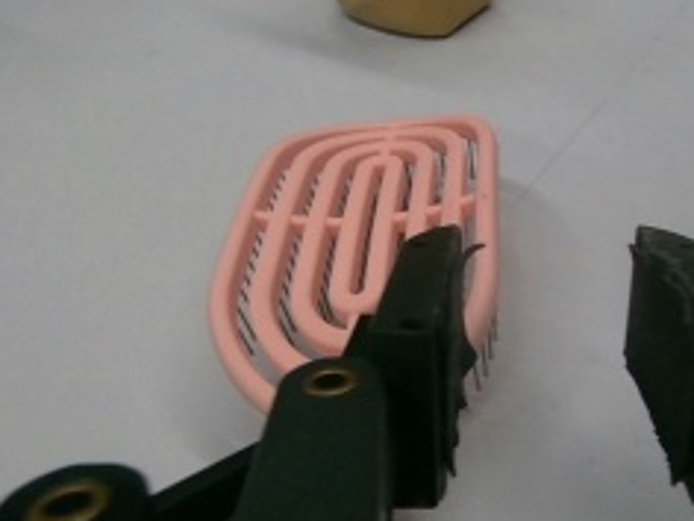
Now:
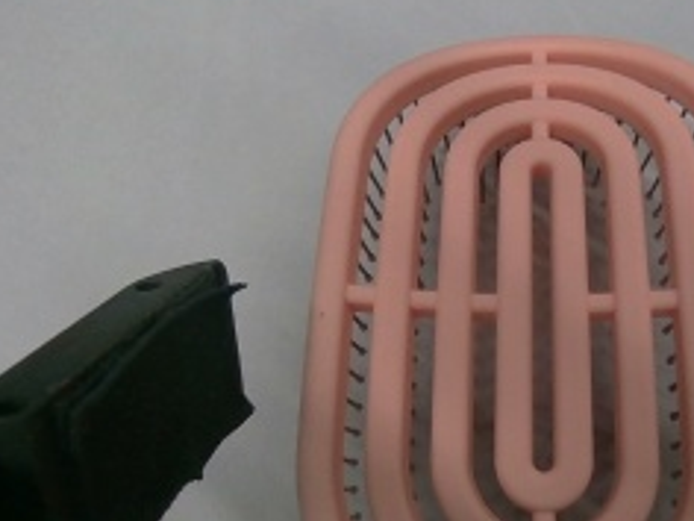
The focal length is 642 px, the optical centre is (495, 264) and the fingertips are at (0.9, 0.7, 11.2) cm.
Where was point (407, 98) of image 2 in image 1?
[307, 143]
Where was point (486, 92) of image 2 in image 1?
[357, 140]
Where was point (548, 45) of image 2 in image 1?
[400, 122]
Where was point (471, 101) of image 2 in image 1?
[347, 144]
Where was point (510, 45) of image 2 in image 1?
[377, 124]
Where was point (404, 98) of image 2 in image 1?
[305, 142]
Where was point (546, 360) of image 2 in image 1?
[369, 253]
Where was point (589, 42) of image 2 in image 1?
[425, 120]
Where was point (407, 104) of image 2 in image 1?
[307, 145]
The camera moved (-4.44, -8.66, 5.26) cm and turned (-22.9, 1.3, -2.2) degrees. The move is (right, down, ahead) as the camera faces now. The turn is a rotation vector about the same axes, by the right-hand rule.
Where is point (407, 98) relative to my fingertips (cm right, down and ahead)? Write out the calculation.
Match in image 1: (307, 143)
Lens distortion: small
Without the rotation = (307, 143) rotated by (22.9, -1.3, 2.2) degrees = (266, -174)
Parallax in y = -174 − 98 = -272 px
Pixels from centre = -174 − 264 = -438 px
Depth = (focal length × move down − pixels from centre × move ahead) / parallax = (642 × (-8.66) − (-438) × 5.26) / (-272) = (-5559.72 − (-2303.88)) / (-272) = -3255.84 / (-272) = 12.0 cm
Right of the camera = (x − centre x) × depth / focal length = (407 − 495) × 12.0 / 642 = -1.6 cm
Down from the camera = (y − centre y) × depth / focal length = (98 − 264) × 12.0 / 642 = -3.1 cm
Offset = (right, down, depth) − fingertips = (-1.6, -3.1, 12.0) − (0.9, 0.7, 11.2) = (-2.5, -3.8, 0.8) cm
Would the fingertips close on that exact spot? no
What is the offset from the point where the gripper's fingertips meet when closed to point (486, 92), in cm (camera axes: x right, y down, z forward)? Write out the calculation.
Match in image 1: (357, 140)
Lens distortion: small
Without the rotation = (357, 140) rotated by (22.9, -1.3, 2.2) degrees = (326, -175)
Parallax in y = -175 − 92 = -267 px
Pixels from centre = -175 − 264 = -439 px
Depth = (focal length × move down − pixels from centre × move ahead) / parallax = (642 × (-8.66) − (-439) × 5.26) / (-267) = (-5559.72 − (-2309.14)) / (-267) = -3250.58 / (-267) = 12.2 cm
Right of the camera = (x − centre x) × depth / focal length = (486 − 495) × 12.2 / 642 = -0.2 cm
Down from the camera = (y − centre y) × depth / focal length = (92 − 264) × 12.2 / 642 = -3.3 cm
Offset = (right, down, depth) − fingertips = (-0.2, -3.3, 12.2) − (0.9, 0.7, 11.2) = (-1.1, -4.0, 1.0) cm
Would the fingertips close on that exact spot? no
